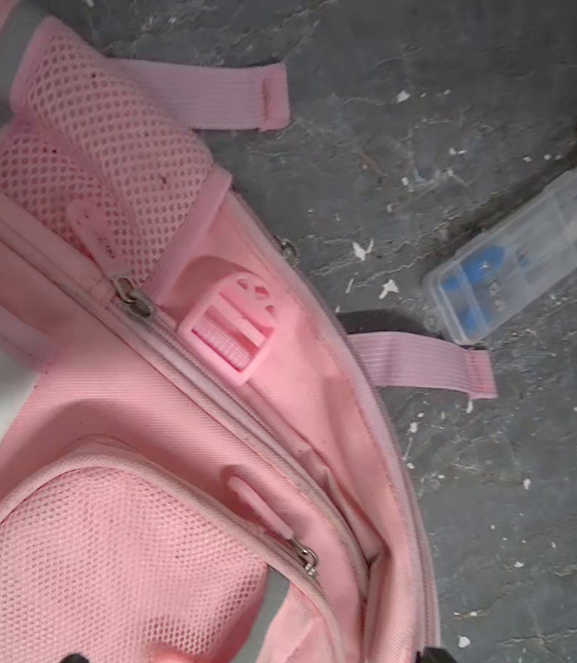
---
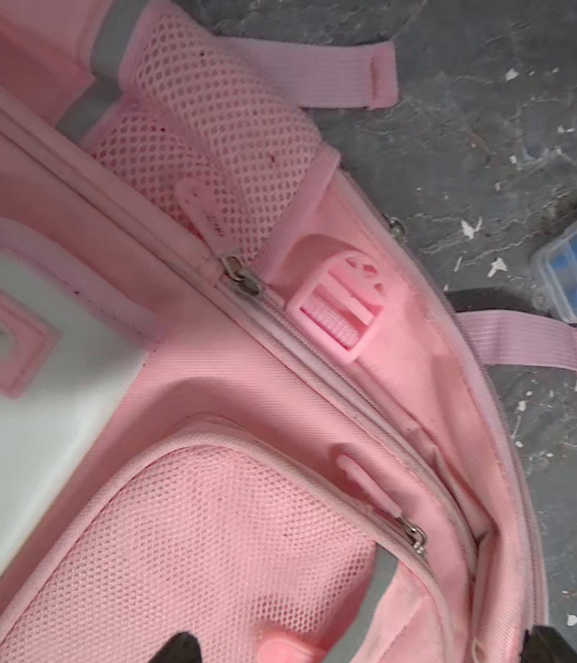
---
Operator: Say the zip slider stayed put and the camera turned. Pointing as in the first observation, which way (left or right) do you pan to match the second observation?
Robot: left
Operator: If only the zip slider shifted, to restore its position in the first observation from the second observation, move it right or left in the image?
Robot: left
